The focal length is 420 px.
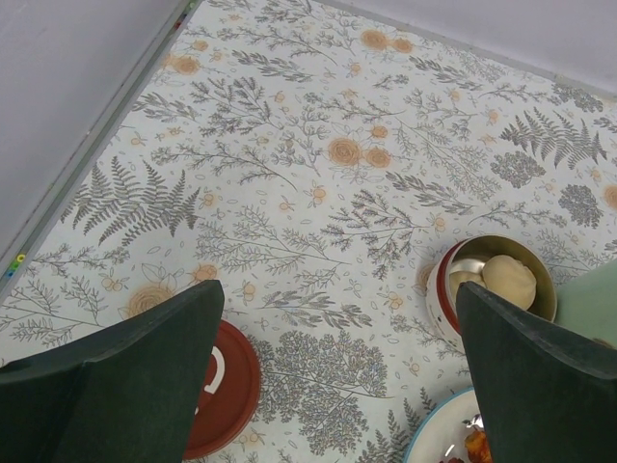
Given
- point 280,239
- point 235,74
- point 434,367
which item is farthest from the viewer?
point 235,74

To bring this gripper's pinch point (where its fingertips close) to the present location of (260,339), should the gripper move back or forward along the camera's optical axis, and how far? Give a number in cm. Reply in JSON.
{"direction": "forward", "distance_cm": 23.7}

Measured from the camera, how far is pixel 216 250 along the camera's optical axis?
1.377 feet

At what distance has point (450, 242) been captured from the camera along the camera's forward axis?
445 millimetres

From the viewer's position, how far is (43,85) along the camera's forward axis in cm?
43.0

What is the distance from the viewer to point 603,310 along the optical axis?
1.027 ft

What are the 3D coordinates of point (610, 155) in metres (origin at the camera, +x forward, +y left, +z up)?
(0.525, -0.411, 0.103)

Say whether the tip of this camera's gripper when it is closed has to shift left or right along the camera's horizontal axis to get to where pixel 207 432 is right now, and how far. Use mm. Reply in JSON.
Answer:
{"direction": "left", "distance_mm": 92}

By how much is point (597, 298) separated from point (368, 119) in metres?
0.318

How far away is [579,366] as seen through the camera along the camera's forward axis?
7.0 cm

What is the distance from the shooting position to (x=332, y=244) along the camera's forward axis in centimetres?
43.3

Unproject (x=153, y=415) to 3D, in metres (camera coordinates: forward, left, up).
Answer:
(0.099, 0.036, -0.043)

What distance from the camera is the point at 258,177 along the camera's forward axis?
1.509ft

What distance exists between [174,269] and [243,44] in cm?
31.2

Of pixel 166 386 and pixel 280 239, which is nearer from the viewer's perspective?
pixel 166 386

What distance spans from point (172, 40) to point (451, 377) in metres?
0.514

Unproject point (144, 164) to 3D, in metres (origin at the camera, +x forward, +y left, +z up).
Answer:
(0.455, 0.172, 0.071)

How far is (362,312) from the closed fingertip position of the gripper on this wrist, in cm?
26.5

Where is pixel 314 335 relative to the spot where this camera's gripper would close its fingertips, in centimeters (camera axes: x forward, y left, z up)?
(24.2, 0.5, -7.7)

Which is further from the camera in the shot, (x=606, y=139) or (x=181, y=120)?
(x=606, y=139)

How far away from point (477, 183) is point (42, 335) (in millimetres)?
469

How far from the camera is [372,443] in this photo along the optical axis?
0.353 metres

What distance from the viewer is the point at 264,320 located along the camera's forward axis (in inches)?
15.45

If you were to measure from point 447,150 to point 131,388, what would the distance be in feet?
1.576

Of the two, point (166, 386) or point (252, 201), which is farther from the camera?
point (252, 201)

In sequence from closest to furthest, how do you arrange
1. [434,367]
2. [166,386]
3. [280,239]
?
[166,386] < [434,367] < [280,239]

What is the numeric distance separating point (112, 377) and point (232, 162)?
1.310ft
